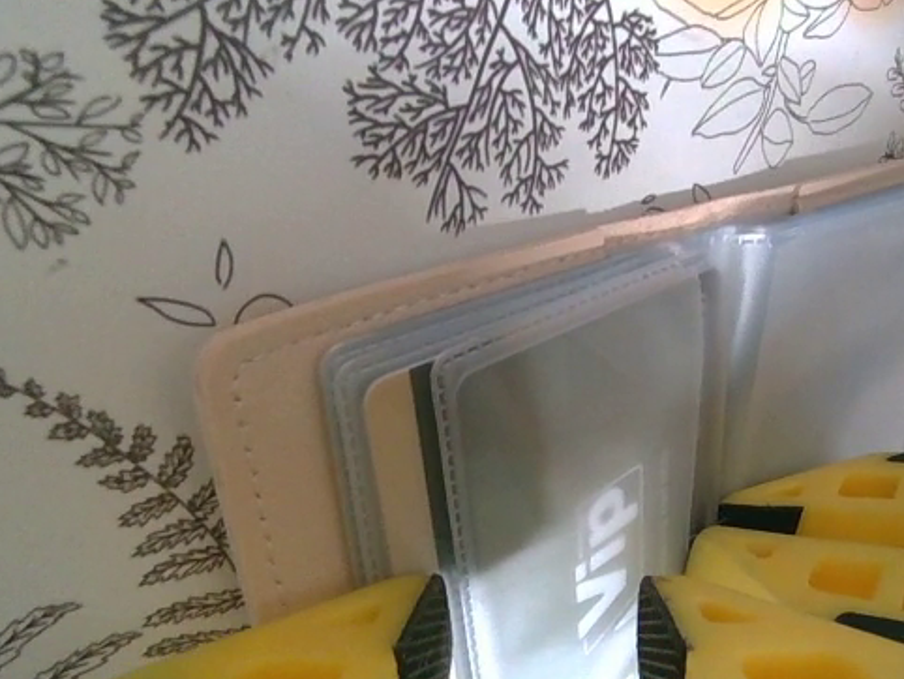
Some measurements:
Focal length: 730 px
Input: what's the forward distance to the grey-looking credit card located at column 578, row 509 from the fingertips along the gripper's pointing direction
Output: 1.7 centimetres
